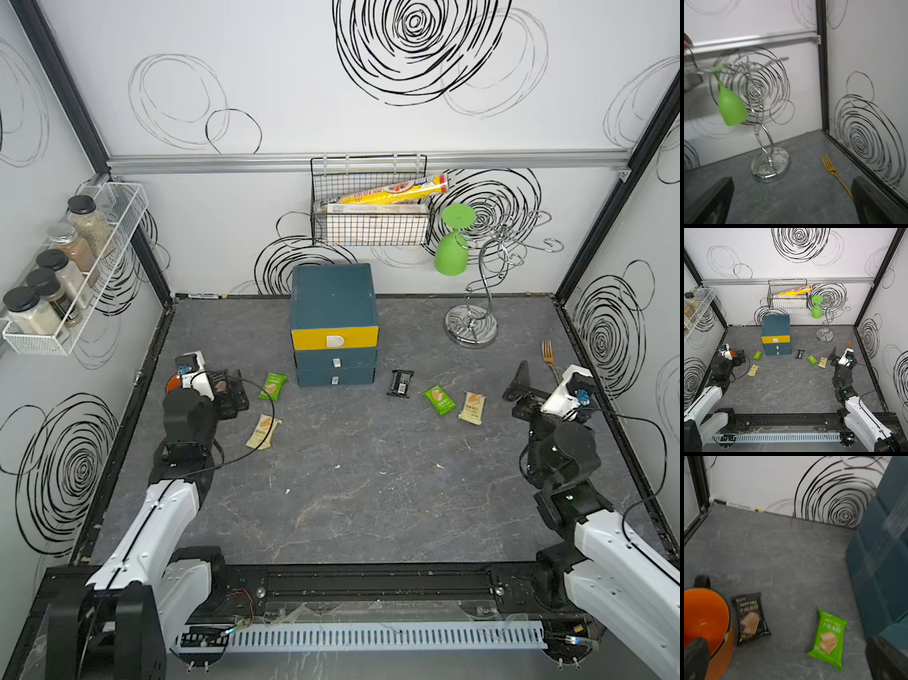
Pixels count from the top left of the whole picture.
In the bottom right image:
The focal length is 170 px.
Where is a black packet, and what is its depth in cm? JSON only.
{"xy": [750, 617], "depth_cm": 26.7}
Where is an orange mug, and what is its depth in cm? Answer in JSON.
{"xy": [685, 625], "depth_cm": 22.9}
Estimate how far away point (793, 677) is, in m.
0.233
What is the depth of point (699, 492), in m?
0.493
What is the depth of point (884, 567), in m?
0.261
